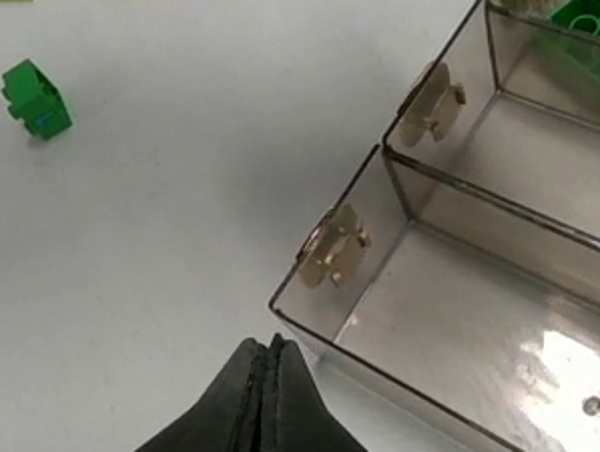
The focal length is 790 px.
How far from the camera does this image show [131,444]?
360 mm

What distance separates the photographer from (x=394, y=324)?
0.349 meters

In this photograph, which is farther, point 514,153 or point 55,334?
point 55,334

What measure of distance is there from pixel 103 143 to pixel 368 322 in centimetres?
19.6

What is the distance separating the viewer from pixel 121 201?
1.405 feet

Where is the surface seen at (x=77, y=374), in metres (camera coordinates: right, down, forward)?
(-0.111, 0.074, 0.387)

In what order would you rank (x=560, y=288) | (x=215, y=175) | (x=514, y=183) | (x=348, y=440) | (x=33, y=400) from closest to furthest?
(x=348, y=440)
(x=560, y=288)
(x=514, y=183)
(x=33, y=400)
(x=215, y=175)

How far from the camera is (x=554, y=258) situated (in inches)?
12.18

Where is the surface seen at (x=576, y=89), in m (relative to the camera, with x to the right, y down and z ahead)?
(0.123, -0.060, 0.351)

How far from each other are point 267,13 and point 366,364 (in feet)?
0.802

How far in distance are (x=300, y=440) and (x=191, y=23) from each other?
41.2 centimetres

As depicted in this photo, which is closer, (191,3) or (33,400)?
(33,400)

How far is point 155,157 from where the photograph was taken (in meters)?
0.435

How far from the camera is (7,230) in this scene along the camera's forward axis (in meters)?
0.445

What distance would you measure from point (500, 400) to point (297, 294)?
9.5 centimetres

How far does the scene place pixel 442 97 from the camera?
0.340m

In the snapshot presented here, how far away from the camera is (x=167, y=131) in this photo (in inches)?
17.36

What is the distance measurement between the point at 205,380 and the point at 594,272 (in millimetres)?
178

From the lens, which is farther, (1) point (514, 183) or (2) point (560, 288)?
(1) point (514, 183)

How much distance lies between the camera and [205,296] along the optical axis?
385 mm

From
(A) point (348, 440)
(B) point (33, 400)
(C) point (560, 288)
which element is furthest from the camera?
(B) point (33, 400)

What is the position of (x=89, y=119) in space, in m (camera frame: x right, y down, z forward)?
(-0.123, -0.062, 0.465)

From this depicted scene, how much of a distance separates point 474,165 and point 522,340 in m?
0.089
